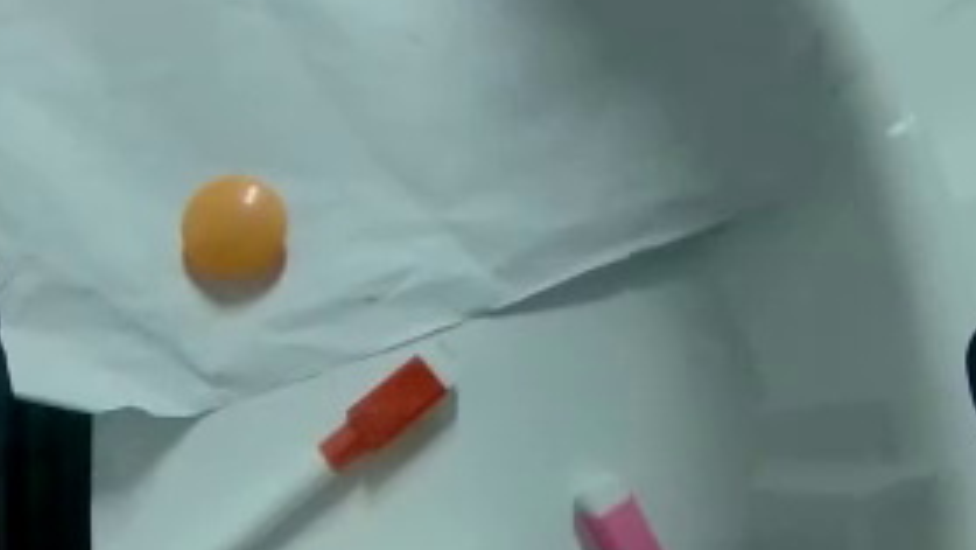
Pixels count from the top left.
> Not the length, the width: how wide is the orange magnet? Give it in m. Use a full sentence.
From the image, the width of the orange magnet is estimated at 0.029 metres.
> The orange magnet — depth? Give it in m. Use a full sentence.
The orange magnet has a depth from the camera of 0.138 metres.
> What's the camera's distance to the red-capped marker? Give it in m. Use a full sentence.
The distance between the lens and the red-capped marker is 0.130 metres.
